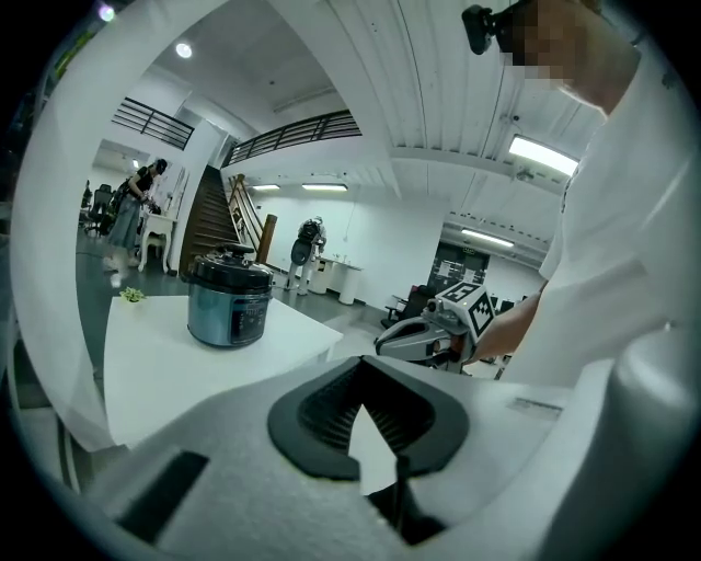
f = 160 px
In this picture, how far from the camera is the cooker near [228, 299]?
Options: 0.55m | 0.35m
0.35m
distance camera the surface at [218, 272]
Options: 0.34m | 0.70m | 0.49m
0.34m
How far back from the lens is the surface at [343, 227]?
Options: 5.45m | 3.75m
3.75m
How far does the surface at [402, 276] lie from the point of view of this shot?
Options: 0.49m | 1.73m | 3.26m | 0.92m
3.26m
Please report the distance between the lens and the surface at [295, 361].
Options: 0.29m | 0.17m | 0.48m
0.48m
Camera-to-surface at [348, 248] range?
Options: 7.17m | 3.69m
3.69m
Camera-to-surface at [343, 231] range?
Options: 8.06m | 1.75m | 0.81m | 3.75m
3.75m
